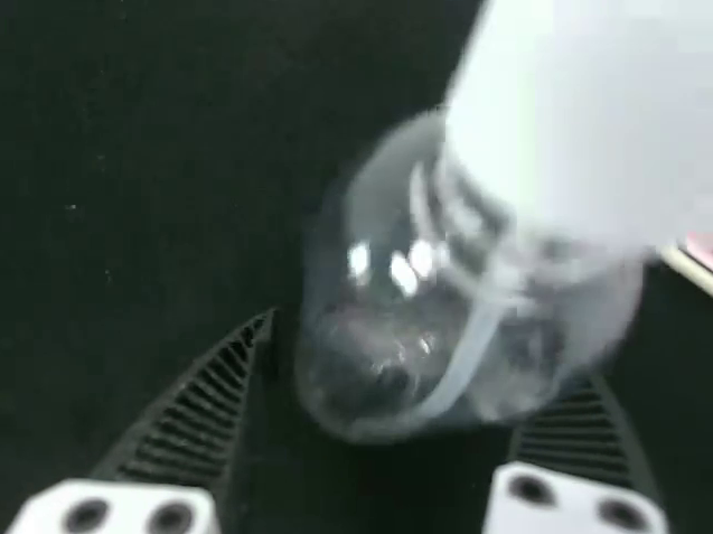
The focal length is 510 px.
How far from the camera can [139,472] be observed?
85mm

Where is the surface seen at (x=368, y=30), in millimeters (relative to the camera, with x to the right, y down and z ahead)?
(4, -86, 186)

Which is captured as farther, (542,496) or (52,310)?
(52,310)

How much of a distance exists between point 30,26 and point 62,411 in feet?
0.443

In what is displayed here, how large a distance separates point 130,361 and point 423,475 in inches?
3.32

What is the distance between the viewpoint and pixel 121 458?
8.6cm

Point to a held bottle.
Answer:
[446, 300]

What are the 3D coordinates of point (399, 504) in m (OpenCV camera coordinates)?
(0.011, 0.061, 0.132)

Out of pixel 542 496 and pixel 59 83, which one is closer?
pixel 542 496

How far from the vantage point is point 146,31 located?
0.177m

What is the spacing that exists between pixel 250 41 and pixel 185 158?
51mm

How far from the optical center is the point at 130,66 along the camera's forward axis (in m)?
0.172

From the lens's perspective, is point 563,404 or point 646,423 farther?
point 646,423

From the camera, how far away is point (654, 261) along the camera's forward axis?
16.1cm

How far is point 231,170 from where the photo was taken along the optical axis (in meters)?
0.161

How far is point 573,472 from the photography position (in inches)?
3.29

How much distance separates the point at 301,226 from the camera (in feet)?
0.511

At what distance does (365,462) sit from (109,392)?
0.071 meters
